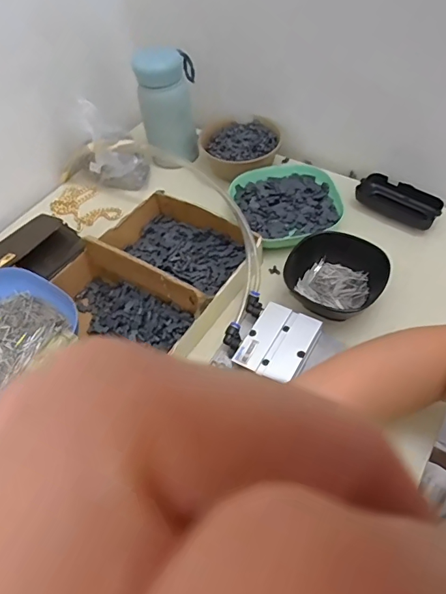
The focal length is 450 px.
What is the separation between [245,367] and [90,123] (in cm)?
41.3

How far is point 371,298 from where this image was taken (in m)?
0.485

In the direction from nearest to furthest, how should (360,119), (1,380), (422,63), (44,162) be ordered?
(422,63), (1,380), (360,119), (44,162)

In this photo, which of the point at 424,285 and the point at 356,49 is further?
the point at 424,285

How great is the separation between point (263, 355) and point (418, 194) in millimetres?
320

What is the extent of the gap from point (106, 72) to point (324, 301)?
44.4 cm

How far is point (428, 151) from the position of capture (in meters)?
0.481

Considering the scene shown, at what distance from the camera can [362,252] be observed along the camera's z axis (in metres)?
0.496

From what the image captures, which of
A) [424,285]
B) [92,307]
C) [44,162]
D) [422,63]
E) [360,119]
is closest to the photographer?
[422,63]

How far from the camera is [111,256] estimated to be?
0.508 m

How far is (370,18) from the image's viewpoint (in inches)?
13.25

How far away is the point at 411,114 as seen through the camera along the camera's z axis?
0.430 meters

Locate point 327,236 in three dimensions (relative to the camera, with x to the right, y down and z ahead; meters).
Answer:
(0.120, -0.069, 0.512)

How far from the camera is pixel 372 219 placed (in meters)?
0.592

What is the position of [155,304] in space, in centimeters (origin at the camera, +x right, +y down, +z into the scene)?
(-7.3, 0.9, 49.8)

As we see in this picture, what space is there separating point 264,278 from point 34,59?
1.374 ft

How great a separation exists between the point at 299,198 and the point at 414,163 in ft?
0.489

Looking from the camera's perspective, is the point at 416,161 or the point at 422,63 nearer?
the point at 422,63

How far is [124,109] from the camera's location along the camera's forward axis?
0.683 metres

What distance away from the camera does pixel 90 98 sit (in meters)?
0.667

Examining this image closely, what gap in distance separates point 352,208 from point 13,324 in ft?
1.418

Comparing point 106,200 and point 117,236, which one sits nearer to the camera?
point 117,236

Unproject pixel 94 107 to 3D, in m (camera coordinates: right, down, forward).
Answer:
(-0.177, -0.262, 0.658)
